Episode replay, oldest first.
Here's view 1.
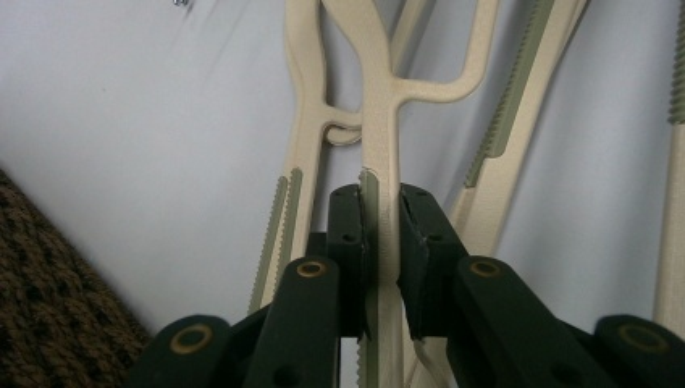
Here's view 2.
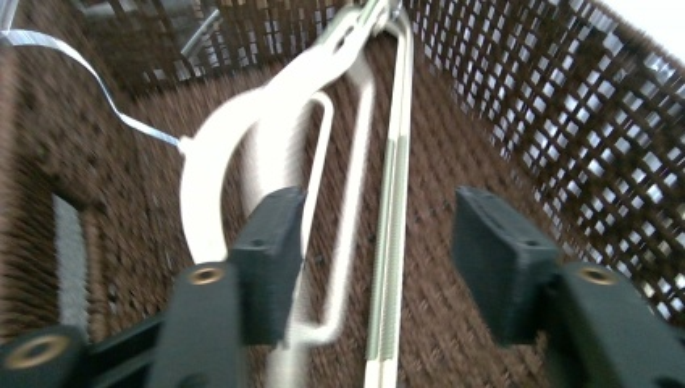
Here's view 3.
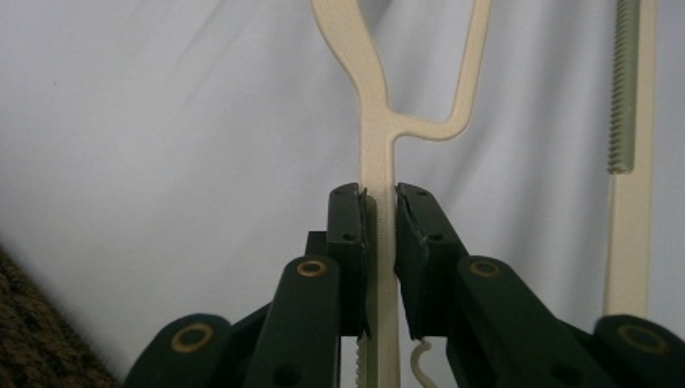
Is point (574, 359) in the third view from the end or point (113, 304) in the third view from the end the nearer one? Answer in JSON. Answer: {"answer": "point (574, 359) in the third view from the end"}
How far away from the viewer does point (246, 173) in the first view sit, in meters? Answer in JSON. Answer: {"answer_m": 0.170}
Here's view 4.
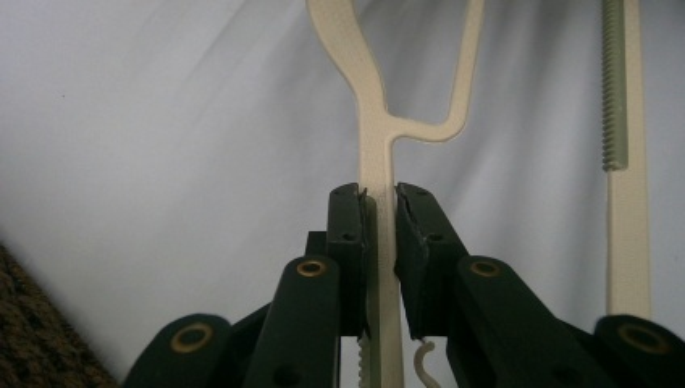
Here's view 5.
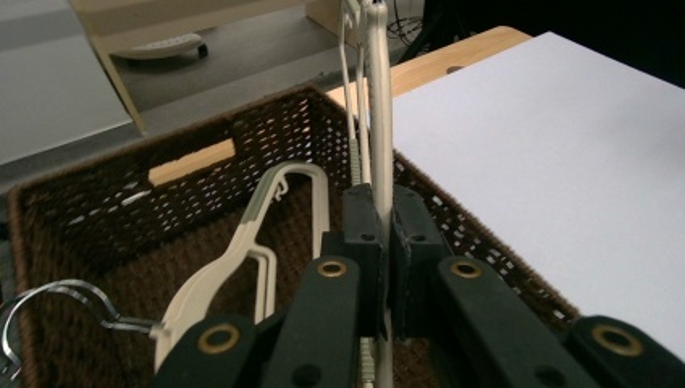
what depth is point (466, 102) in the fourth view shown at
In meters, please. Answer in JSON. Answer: {"answer_m": 0.157}
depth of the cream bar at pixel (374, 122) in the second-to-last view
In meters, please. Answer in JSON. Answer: {"answer_m": 0.109}
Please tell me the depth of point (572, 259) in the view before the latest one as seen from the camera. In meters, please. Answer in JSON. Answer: {"answer_m": 0.141}
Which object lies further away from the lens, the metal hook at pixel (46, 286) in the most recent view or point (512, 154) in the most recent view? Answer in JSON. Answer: {"answer": "point (512, 154) in the most recent view"}
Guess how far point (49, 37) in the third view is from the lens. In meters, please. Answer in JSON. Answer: {"answer_m": 0.215}
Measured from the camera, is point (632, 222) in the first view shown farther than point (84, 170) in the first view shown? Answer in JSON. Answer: {"answer": false}
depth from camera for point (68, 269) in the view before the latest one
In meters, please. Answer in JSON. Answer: {"answer_m": 0.188}
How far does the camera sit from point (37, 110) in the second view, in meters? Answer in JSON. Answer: {"answer_m": 0.141}
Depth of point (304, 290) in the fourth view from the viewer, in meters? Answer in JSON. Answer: {"answer_m": 0.064}
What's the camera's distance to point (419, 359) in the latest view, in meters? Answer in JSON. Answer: {"answer_m": 0.292}
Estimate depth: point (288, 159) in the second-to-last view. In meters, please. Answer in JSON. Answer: {"answer_m": 0.177}
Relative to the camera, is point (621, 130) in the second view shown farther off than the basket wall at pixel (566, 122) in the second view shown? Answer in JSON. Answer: {"answer": false}
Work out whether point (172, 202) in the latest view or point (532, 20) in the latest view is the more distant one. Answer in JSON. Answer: {"answer": "point (532, 20) in the latest view"}
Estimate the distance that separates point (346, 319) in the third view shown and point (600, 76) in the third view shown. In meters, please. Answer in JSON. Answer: {"answer_m": 0.147}
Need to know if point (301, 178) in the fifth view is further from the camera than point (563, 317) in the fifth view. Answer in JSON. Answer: {"answer": true}
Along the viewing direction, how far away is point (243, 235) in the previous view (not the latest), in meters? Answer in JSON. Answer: {"answer_m": 0.172}
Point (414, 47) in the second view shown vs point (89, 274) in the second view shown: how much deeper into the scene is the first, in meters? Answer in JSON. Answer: {"answer_m": 0.174}
